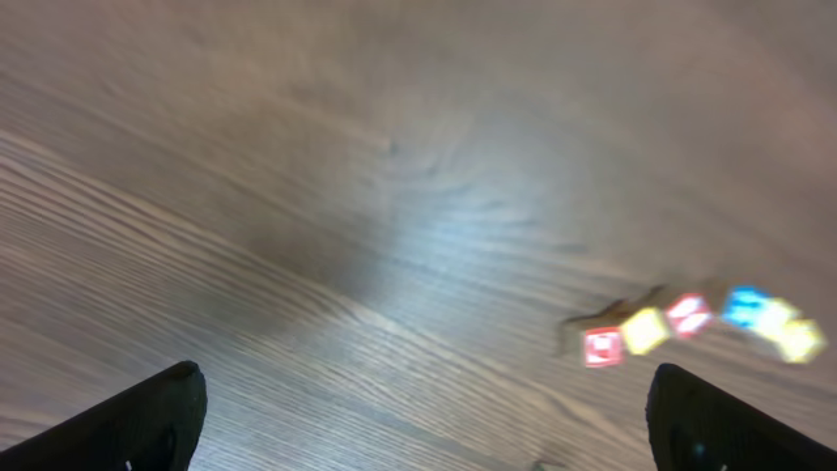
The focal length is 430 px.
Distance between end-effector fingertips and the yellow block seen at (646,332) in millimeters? 298 mm.
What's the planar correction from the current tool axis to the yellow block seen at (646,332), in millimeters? Right 178 mm; down 141 mm.
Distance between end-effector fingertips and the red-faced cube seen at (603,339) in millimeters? 273 mm.
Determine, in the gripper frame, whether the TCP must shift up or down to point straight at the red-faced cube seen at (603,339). Down.
